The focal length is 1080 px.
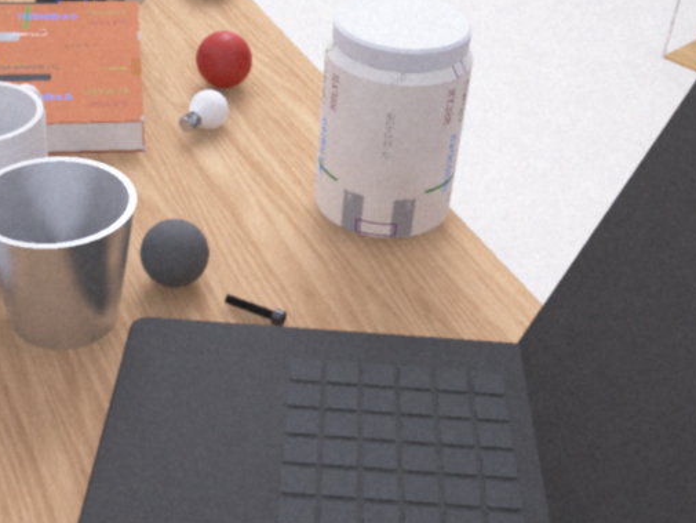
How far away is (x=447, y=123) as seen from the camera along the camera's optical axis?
0.639 meters

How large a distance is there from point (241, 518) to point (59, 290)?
0.505ft

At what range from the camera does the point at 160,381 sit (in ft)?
1.788

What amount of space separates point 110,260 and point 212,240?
12.4 centimetres

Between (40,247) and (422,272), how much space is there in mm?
239

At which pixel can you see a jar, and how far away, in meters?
[392, 113], 0.622 meters

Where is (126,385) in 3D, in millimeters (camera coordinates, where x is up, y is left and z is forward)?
(-63, 112, 540)

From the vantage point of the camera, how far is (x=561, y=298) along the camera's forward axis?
0.558 metres

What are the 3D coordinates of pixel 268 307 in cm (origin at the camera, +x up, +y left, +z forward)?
(-2.6, 4.6, 61.9)

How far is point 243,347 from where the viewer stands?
0.571 meters

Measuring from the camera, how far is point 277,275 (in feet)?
2.111

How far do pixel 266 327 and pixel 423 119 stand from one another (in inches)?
6.02

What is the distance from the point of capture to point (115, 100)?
0.749m

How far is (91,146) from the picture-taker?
736 millimetres

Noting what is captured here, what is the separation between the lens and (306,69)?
862mm
